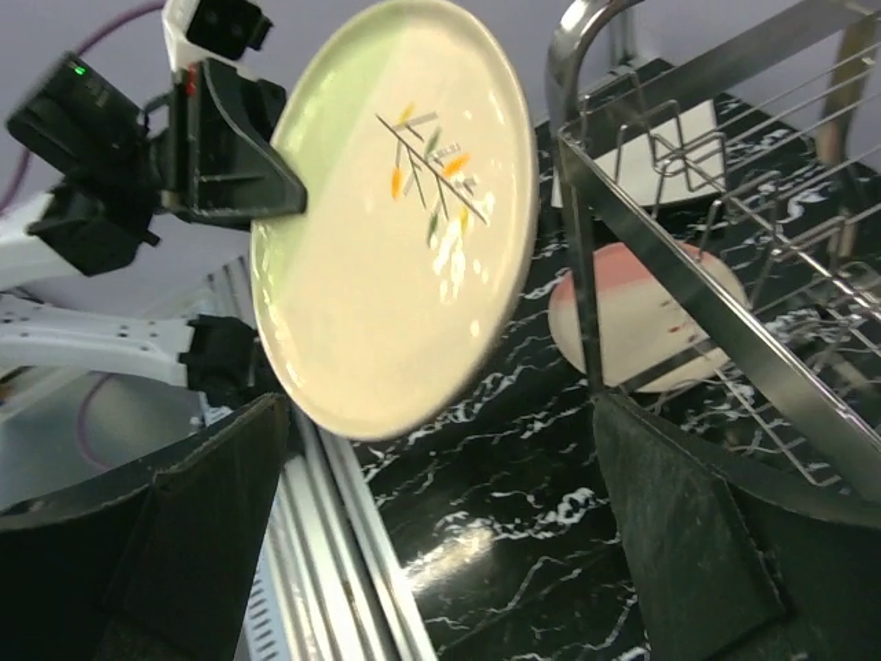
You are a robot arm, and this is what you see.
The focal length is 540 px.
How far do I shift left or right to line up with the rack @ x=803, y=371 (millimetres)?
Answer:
116 mm to the right
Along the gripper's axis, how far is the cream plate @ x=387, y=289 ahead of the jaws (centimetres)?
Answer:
10.0 cm
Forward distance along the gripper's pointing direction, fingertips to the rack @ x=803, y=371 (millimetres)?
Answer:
20 mm
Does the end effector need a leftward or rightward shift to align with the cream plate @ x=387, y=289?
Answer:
left
